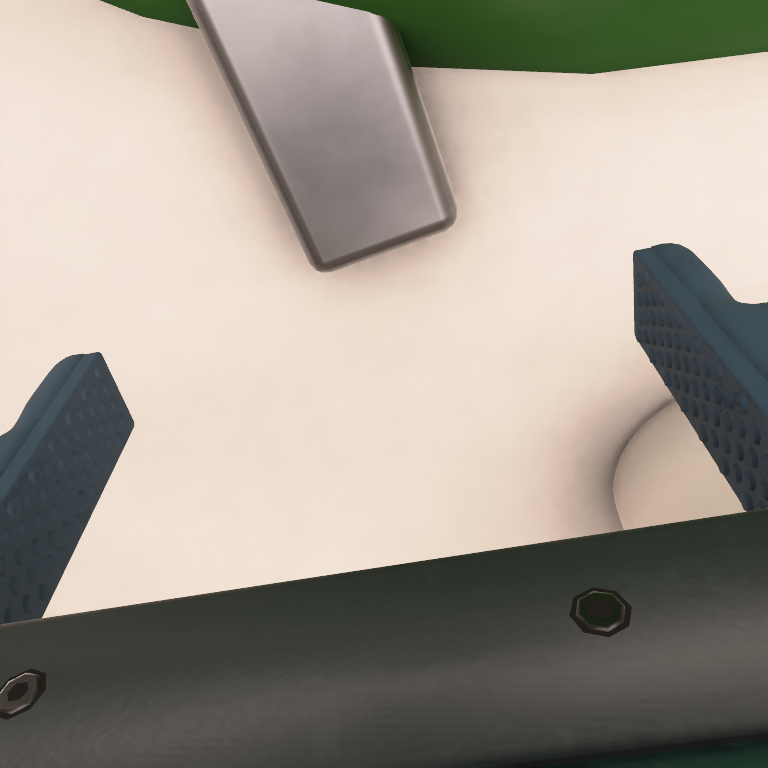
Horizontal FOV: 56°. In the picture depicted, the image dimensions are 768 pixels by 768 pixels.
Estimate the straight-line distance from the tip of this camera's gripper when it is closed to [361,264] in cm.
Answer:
10.3

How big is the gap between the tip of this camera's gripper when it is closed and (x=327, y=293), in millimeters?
107

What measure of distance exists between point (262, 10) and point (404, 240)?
0.07m

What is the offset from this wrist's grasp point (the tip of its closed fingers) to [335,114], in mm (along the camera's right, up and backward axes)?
(-10, 66, -48)

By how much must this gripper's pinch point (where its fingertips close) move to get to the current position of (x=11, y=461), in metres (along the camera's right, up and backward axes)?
(-0.059, -0.022, 0.031)

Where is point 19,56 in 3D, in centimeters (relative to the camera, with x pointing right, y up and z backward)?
(-10.8, 9.7, -21.3)

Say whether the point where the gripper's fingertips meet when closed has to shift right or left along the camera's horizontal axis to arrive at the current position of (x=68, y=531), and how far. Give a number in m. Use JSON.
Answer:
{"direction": "left", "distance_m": 0.052}

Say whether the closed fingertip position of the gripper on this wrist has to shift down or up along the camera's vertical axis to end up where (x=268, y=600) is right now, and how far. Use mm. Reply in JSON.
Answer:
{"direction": "down", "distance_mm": 29}

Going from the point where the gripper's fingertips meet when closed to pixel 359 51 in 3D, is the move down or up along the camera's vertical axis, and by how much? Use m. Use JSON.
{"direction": "up", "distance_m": 0.080}

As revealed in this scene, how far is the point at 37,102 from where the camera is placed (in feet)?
0.72

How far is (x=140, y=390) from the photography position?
277 millimetres

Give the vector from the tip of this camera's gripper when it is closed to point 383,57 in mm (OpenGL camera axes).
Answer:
(4, 79, -40)

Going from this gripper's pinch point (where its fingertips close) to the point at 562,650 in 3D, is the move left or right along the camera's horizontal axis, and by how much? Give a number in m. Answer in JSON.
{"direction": "right", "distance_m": 0.017}

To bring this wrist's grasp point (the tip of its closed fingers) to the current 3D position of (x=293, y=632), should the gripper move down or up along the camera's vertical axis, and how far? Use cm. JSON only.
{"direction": "down", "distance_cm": 3.0}

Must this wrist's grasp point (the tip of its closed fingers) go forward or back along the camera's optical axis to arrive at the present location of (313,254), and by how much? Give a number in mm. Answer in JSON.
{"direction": "forward", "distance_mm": 70}

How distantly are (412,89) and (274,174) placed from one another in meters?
0.05

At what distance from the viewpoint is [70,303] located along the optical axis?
10.11 inches

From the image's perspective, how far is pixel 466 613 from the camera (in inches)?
2.38

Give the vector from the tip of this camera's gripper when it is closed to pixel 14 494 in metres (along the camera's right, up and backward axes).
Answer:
(-0.056, -0.027, 0.037)

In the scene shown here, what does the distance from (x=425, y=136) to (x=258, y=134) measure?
4.7cm
